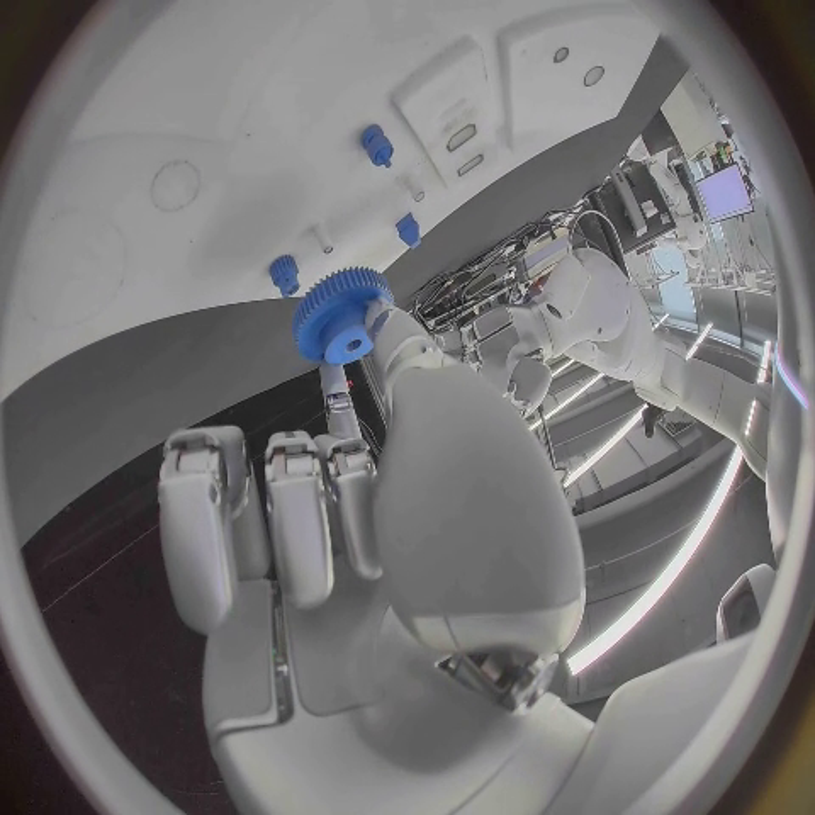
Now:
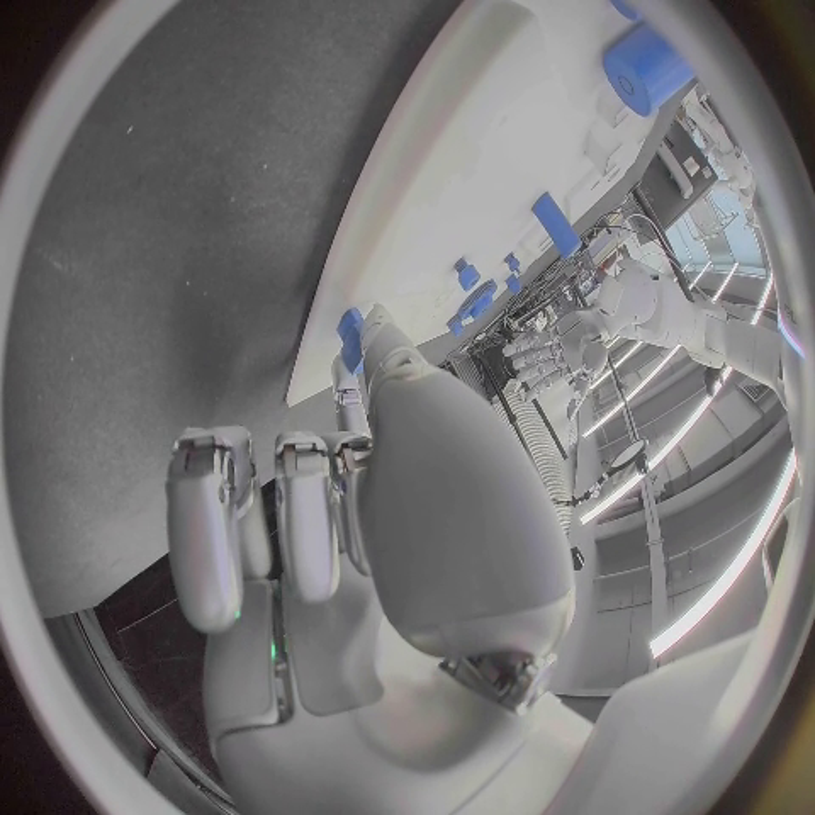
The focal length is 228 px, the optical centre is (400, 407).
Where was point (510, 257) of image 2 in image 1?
[370, 134]
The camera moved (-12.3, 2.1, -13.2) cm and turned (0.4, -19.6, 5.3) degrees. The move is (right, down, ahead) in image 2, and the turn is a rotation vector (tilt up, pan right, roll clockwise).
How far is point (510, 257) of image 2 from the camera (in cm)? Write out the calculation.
In image 1: (370, 134)
Lens distortion: too large to triangulate
Depth: about 22.5 cm
